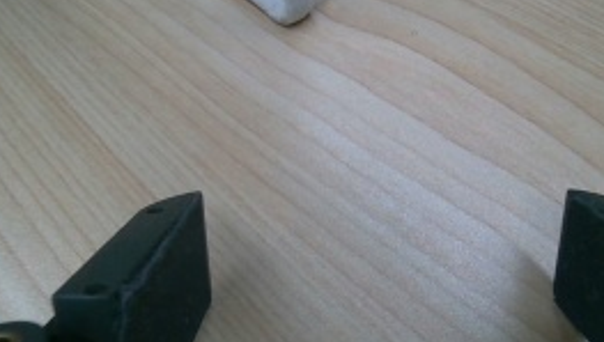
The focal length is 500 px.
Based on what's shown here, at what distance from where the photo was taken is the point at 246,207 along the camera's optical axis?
0.114 metres

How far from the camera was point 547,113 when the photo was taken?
123 mm

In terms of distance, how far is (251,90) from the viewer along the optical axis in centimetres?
13.3

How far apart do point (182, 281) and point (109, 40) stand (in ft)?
0.299

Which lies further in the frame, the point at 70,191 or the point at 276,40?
the point at 276,40

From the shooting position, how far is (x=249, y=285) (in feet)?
0.343

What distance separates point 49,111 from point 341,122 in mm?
75

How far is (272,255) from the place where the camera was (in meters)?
0.108

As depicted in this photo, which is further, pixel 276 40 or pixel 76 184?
pixel 276 40

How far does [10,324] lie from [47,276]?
0.159ft

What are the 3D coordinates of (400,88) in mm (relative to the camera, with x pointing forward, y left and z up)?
(130, -26, 22)

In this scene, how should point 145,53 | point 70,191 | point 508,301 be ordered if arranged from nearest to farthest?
point 508,301 < point 70,191 < point 145,53

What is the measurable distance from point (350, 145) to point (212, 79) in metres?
0.042

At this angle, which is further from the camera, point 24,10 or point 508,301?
point 24,10

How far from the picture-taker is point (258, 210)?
11.4cm

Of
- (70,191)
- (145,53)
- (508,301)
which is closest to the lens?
(508,301)

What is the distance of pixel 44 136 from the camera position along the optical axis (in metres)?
0.129

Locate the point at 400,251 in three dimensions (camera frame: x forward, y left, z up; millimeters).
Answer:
(106, -21, -17)

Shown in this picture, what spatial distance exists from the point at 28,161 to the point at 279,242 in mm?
65

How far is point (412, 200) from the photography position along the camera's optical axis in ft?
0.368

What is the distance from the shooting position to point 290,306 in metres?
0.102

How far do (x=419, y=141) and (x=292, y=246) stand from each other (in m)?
0.041

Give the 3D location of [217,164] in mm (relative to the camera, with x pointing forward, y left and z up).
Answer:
(121, 20, 2)
